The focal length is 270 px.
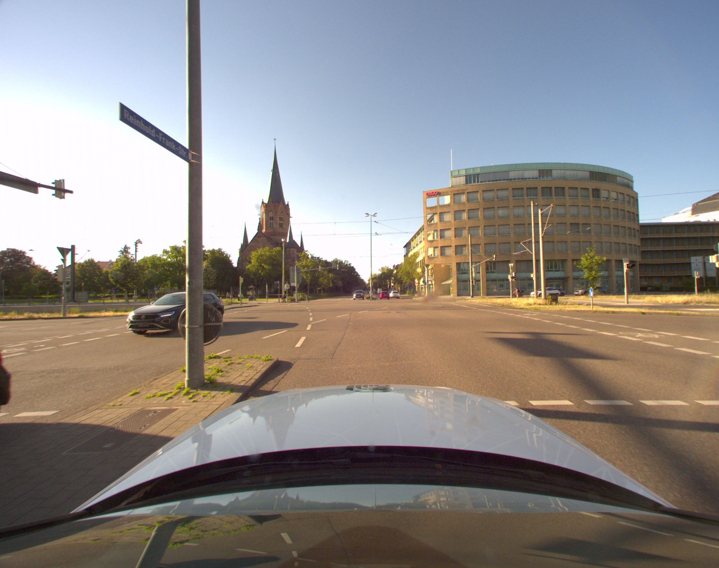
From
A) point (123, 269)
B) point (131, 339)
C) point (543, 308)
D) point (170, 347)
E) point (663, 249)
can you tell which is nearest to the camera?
point (170, 347)

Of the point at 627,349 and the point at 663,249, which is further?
the point at 663,249

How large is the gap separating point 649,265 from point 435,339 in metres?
89.4

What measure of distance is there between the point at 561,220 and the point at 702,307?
4271cm

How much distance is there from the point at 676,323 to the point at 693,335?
311 cm

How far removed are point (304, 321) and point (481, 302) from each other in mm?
17641

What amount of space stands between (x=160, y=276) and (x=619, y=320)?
98.6 m

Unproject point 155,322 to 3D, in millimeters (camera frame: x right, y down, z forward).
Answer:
(-7581, 1428, 9773)

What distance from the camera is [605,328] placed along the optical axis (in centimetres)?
899

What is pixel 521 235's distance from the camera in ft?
170

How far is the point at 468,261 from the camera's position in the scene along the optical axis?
53956mm

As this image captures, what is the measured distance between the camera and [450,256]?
54820 mm

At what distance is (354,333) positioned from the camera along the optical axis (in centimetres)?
895

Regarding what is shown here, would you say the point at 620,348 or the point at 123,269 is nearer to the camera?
the point at 620,348

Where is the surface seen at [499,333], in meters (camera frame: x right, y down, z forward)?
(4.12, 1.55, 8.21)

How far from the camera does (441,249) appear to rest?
183 ft

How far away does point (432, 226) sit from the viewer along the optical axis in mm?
56465

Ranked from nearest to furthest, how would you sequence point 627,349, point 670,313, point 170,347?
point 627,349
point 170,347
point 670,313

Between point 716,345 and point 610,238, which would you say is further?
point 610,238

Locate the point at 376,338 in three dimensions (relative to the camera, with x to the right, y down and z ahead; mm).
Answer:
(348, 1620, 7921)

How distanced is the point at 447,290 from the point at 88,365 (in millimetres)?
65584

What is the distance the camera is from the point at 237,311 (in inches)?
800

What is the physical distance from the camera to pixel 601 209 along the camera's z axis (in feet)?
177
